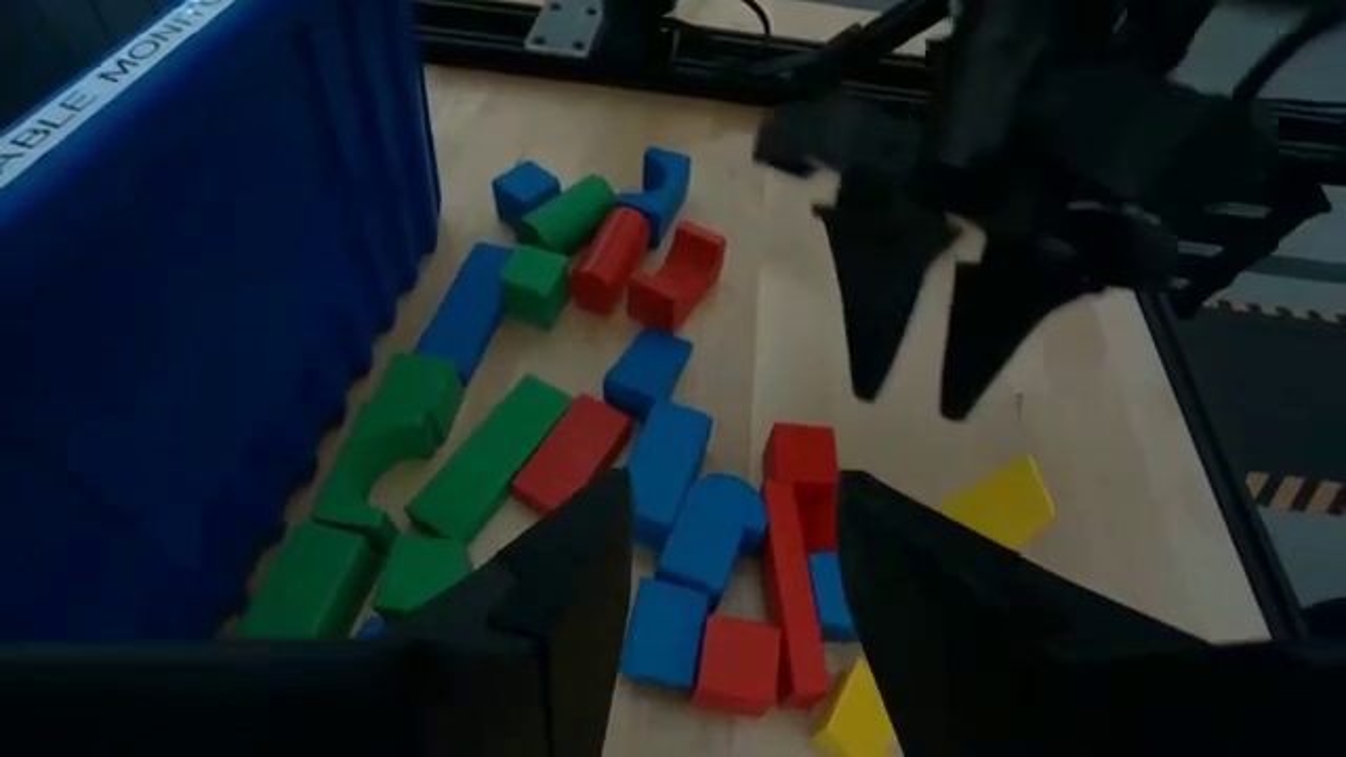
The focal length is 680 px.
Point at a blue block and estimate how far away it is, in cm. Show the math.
Position in the image: (661, 650)
Opposite edges: (655, 682), (674, 585)
Size in pixels = √((674 − 655)² + (682 − 585)²) = 99 px
Real size ≈ 3.8 cm
Depth = focal length × real size / size in pixels = 680 × 3.8 / 99 = 26.1 cm
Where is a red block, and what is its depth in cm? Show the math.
Position in the image: (592, 432)
Opposite edges: (534, 508), (610, 407)
Size in pixels = √((610 − 534)² + (508 − 407)²) = 126 px
Real size ≈ 6.1 cm
Depth = focal length × real size / size in pixels = 680 × 6.1 / 126 = 32.9 cm
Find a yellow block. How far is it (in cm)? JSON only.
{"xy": [863, 713], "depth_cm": 26.3}
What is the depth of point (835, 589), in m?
0.281
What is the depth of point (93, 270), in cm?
16.5
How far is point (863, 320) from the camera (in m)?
0.269
